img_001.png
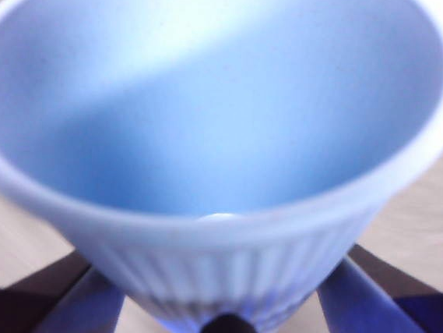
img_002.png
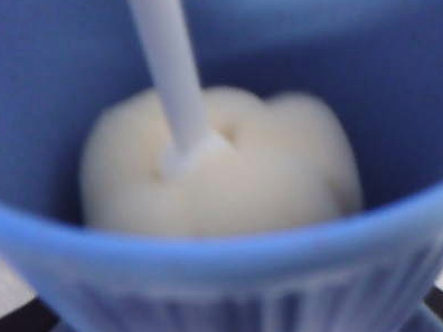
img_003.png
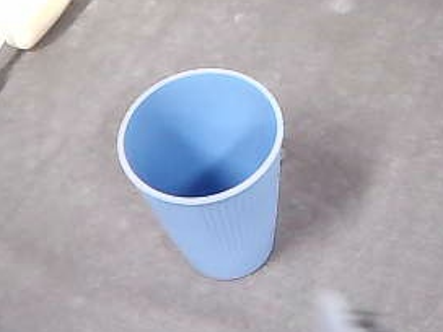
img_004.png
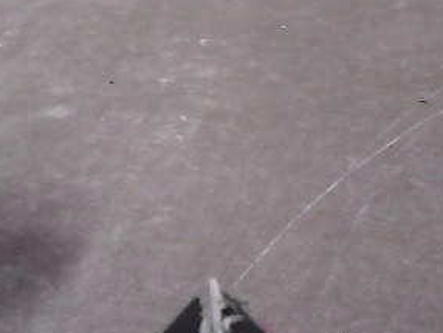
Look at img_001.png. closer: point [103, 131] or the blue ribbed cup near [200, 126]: Point [103, 131].
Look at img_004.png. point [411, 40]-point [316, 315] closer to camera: Point [316, 315].
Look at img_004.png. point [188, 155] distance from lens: 42.2 centimetres.
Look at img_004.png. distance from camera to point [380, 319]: 30.5 centimetres.
